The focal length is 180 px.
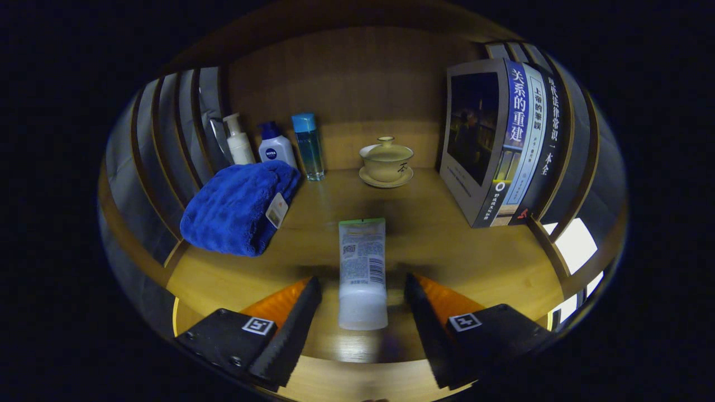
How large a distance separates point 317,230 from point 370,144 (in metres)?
0.204

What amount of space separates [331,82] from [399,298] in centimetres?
35.6

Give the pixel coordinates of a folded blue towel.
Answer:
(237, 206)

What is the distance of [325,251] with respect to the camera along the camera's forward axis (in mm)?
186

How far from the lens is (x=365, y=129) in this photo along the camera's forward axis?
0.967 ft

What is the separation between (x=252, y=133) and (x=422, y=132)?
33.9cm

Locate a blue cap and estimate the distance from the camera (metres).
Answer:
[268, 130], 0.273 metres

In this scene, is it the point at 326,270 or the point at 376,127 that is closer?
the point at 326,270

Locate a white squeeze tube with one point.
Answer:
(362,272)

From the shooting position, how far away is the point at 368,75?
0.729 feet

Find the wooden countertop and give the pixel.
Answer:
(447, 245)

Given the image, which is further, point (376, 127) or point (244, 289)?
point (376, 127)

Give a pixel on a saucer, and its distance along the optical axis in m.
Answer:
(385,184), 0.275 m

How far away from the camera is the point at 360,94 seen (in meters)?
0.250

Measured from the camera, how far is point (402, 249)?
0.179 metres

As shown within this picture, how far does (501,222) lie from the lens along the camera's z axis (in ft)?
0.603

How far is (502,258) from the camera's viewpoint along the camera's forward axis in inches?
5.90

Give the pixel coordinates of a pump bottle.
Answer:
[239,142]

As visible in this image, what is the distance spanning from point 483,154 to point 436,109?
0.161m

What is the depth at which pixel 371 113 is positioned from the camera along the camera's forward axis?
273 mm

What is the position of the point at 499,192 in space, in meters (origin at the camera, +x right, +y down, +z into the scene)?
(0.148, -0.019, 0.156)

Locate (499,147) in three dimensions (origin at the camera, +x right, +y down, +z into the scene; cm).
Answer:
(13.0, -6.5, 12.6)

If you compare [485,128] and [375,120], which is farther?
[375,120]
